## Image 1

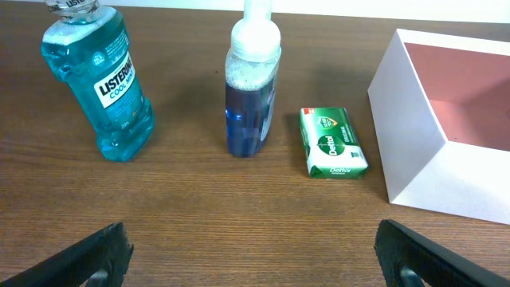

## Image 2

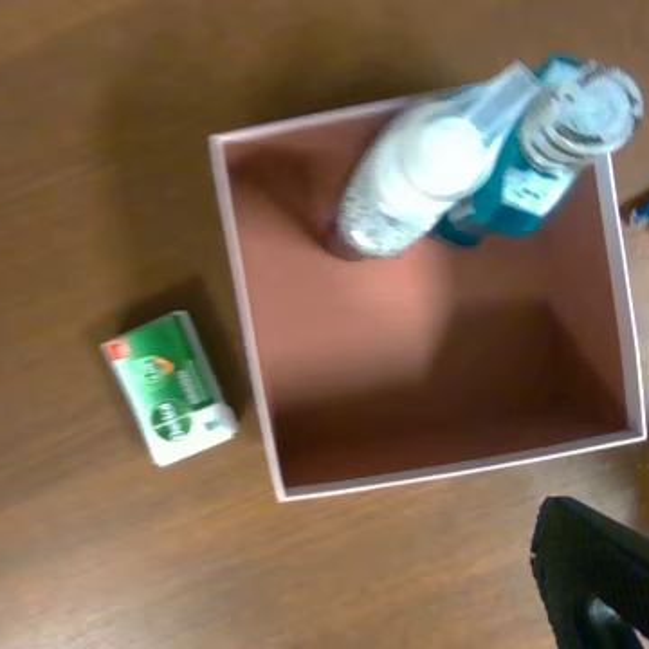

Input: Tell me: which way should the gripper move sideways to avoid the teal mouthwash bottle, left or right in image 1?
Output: right
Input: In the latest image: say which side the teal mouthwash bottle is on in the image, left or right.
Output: right
